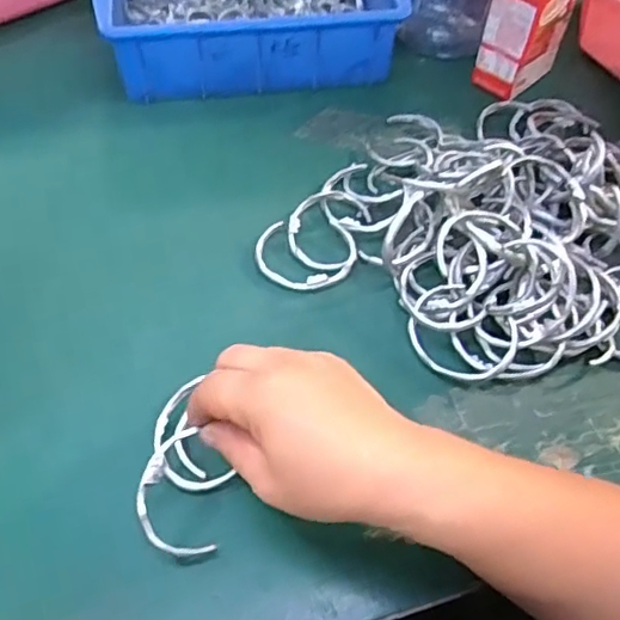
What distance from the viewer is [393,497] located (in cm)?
28.6

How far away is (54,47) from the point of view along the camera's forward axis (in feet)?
1.908

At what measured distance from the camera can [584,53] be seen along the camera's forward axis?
0.572 metres

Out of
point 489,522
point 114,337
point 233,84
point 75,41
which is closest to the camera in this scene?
point 489,522

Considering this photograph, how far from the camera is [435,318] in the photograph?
42.2 cm

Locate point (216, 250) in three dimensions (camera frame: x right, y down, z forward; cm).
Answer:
(-6.4, -4.1, 45.3)

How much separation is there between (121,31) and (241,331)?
0.821ft

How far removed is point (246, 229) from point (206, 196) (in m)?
0.043

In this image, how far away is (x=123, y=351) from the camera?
41.2 centimetres

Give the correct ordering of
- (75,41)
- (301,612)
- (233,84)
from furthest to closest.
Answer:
(75,41), (233,84), (301,612)

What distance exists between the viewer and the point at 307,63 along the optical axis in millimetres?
528

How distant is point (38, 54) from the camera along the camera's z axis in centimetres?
57.5

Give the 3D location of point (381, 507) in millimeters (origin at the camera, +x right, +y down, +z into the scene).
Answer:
(30, 83, 286)

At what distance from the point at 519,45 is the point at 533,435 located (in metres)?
0.303

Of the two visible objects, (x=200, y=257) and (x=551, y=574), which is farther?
(x=200, y=257)

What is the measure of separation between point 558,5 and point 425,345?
0.296 meters

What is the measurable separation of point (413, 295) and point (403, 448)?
0.153 metres

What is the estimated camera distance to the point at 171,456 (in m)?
0.366

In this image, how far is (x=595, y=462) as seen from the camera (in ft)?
1.244

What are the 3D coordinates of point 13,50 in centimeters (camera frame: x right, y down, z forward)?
(-26.4, -23.1, 57.7)

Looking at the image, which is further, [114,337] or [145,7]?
[145,7]

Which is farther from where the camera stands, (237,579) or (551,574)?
(237,579)

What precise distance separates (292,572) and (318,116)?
1.143ft
